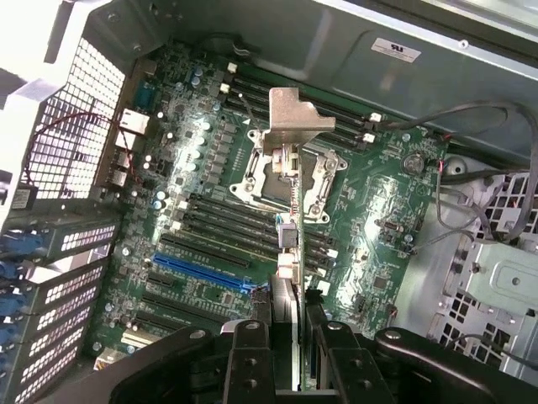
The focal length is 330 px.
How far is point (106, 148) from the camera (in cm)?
28.8
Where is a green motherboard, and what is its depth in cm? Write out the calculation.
Location: (195, 248)
Opposite edges: (123, 195), (401, 279)
Span in the image = √((401 − 123)² + (279 − 195)²) = 290 px
Physical span ≈ 29.0 cm
Depth = focal length × physical span / span in the image = 330 × 29.0 / 290 = 33.0 cm
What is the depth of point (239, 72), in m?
0.319
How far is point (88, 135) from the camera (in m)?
0.259
